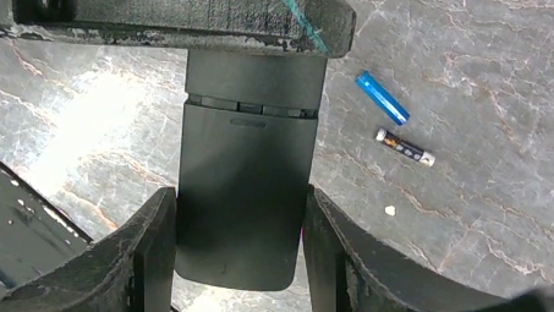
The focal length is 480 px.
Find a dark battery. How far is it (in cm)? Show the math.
Position in the image: (404, 147)
Opposite edges: (376, 133), (433, 162)
Apparent size = sqrt((433 - 376)^2 + (162 - 133)^2) = 64 px
Real size ≈ 4.3 cm
Distance from the camera = focal length * real size / apparent size = 480 * 4.3 / 64 = 32.2 cm
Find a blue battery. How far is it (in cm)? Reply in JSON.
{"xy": [383, 98], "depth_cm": 31.3}
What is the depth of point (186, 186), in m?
0.141
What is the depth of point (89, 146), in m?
0.327
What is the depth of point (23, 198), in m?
0.329
